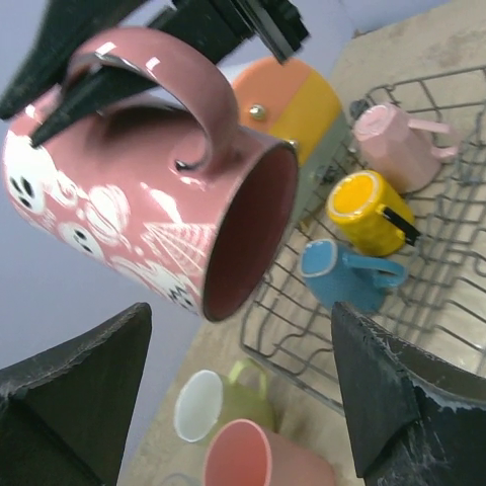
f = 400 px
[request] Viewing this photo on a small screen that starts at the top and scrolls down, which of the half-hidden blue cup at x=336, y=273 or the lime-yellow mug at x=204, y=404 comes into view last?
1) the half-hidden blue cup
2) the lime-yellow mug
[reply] 2
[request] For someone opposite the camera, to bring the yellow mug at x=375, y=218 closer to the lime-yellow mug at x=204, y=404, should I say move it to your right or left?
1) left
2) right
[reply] 2
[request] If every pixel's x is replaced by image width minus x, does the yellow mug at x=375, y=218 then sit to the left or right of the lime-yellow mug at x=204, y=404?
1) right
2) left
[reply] 2
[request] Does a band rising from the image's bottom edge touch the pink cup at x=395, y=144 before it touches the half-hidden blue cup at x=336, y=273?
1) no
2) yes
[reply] 1
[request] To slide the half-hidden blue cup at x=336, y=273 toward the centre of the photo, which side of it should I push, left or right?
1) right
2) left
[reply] 1
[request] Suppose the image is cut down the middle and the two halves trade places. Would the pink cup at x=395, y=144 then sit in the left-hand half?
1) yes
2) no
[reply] 1
